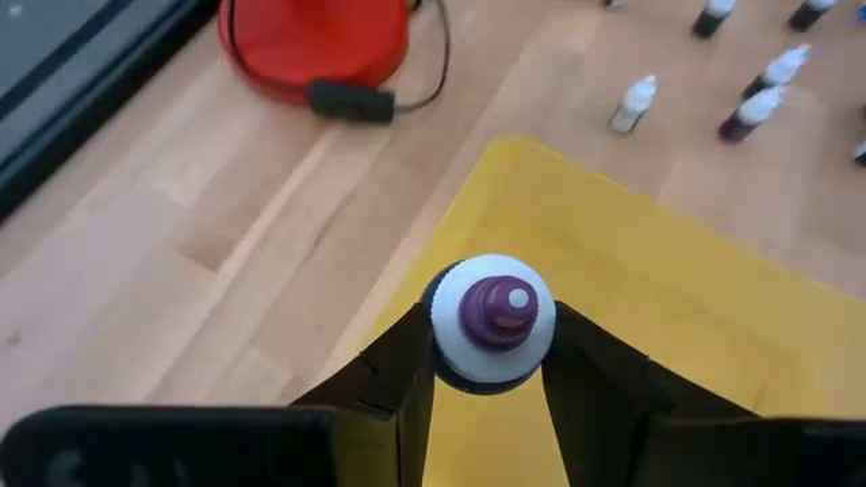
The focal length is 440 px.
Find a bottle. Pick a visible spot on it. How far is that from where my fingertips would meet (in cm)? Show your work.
Where the fingertips would meet: pixel (477, 325), depth ≈ 11.0 cm
Bottle: pixel (639, 96), depth ≈ 29.7 cm
Forward = object depth - fingertip depth = 29.7 - 11.0 = 18.7 cm
Right of the fingertips ≈ 12.8 cm
Down from the fingertips ≈ -12.3 cm
Distance = sqrt(forward^2 + right^2 + down^2) = sqrt(18.7^2 + 12.8^2 + (-12.3)^2) = 25.8 cm
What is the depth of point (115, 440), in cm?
3.5
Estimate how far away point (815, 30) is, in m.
0.376
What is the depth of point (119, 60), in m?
0.322
